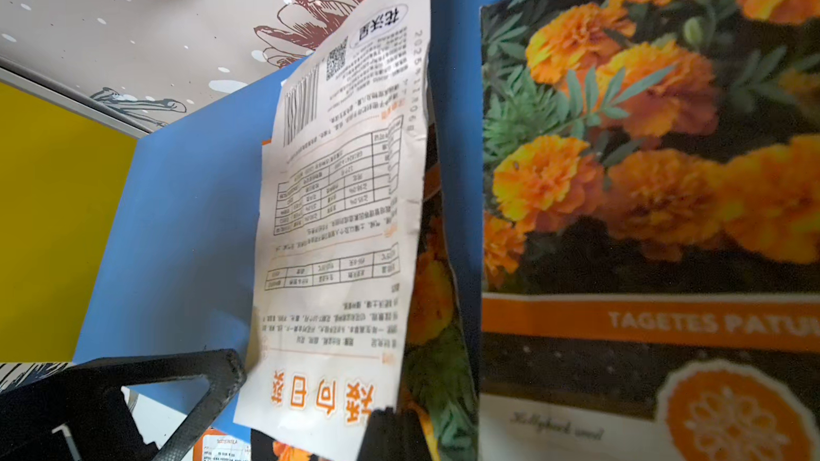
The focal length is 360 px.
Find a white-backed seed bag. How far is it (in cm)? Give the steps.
Pixel: (346, 217)
Edges: (313, 453), (361, 3)
Apparent size = sqrt((361 - 313)^2 + (453 - 3)^2) = 453 px
Actual size: about 18.1 cm
Distance = focal length * actual size / apparent size = 360 * 18.1 / 453 = 14.4 cm
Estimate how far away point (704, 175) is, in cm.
9.2
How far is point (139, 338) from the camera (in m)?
0.251
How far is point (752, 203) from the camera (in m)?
0.085
